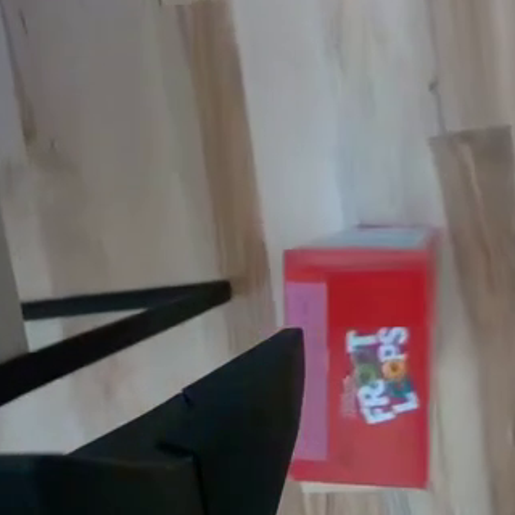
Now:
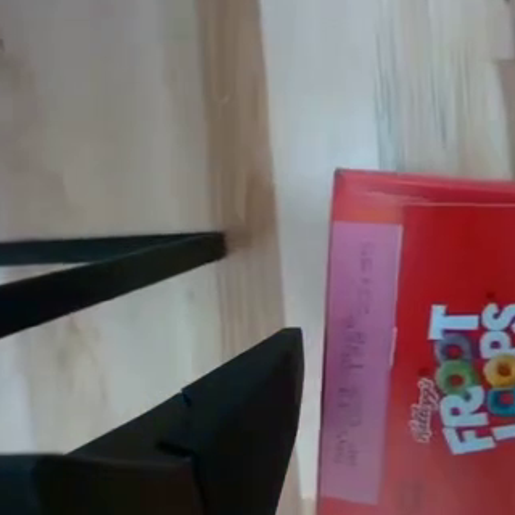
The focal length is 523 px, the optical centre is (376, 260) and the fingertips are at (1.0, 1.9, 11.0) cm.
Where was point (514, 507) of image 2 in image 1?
[410, 456]
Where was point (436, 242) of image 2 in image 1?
[348, 292]
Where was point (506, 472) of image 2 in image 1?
[402, 433]
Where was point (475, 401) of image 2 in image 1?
[379, 389]
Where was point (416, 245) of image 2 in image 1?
[335, 295]
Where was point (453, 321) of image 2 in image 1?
[361, 340]
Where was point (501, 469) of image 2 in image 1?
[399, 431]
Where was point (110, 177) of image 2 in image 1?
[139, 243]
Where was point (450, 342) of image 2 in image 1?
[360, 353]
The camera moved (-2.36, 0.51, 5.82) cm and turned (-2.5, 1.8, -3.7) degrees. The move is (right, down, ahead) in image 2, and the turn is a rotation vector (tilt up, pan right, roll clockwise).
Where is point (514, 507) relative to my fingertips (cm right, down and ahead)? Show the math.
In image 1: (410, 456)
Lens distortion: small
Corrected for the turn = (410, 456) rotated by (2.5, -1.8, 3.7) degrees = (381, 431)
Parallax in x = 381 - 514 = -133 px
Pixels from centre = 381 - 376 = 5 px
Depth = (focal length × move right - pixels from centre × move ahead) / parallax = (523 × (-2.36) - 5 × 5.82) / (-133) = (-1234.28 - 29.1) / (-133) = -1263.38 / (-133) = 9.5 cm
Right of the camera = (x - centre x) × depth / focal length = (514 - 376) × 9.5 / 523 = 2.5 cm
Down from the camera = (y - centre y) × depth / focal length = (507 - 260) × 9.5 / 523 = 4.5 cm
From the fingertips = (right, down, depth) - fingertips = (2.5, 4.5, 9.5) - (1.0, 1.9, 11.0) = (1.5, 2.6, -1.5) cm
Would closing now pinch that exact spot? no
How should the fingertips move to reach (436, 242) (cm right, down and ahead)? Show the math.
In image 1: (348, 292)
Lens distortion: small
Corrected for the turn = (348, 292) rotated by (2.5, -1.8, 3.7) degrees = (330, 267)
Parallax in x = 330 - 436 = -106 px
Pixels from centre = 330 - 376 = -46 px
Depth = (focal length × move right - pixels from centre × move ahead) / parallax = (523 × (-2.36) - (-46) × 5.82) / (-106) = (-1234.28 - (-267.72)) / (-106) = -966.56 / (-106) = 9.1 cm
Right of the camera = (x - centre x) × depth / focal length = (436 - 376) × 9.1 / 523 = 1.0 cm
Down from the camera = (y - centre y) × depth / focal length = (242 - 260) × 9.1 / 523 = -0.3 cm
From the fingertips = (right, down, depth) - fingertips = (1.0, -0.3, 9.1) - (1.0, 1.9, 11.0) = (0.0, -2.2, -1.9) cm
Would closing now pinch that exact spot? no
